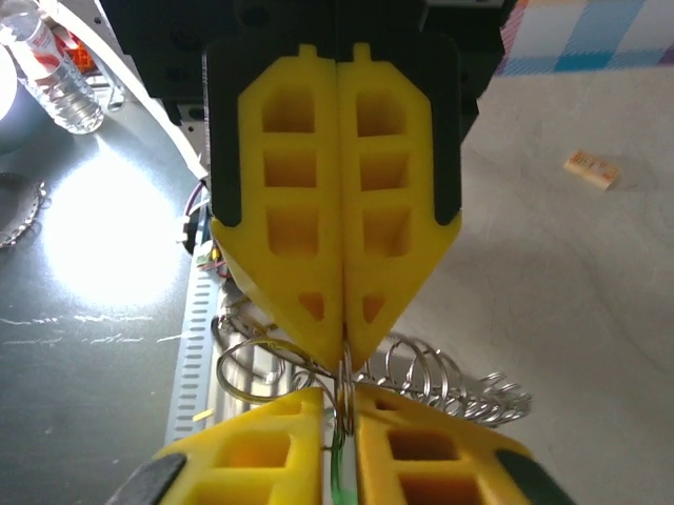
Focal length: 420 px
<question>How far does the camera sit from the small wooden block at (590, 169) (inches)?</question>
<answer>About 21.3 inches.</answer>
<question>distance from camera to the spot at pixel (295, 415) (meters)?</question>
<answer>Close to 0.077 meters.</answer>
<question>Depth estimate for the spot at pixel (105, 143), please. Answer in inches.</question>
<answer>Roughly 25.0 inches.</answer>
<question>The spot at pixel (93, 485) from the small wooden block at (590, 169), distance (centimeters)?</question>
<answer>The distance is about 69.0 centimeters.</answer>
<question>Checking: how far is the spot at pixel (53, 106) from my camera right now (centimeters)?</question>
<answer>I'd say 59.4 centimeters.</answer>
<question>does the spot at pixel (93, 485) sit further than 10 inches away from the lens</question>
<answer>yes</answer>
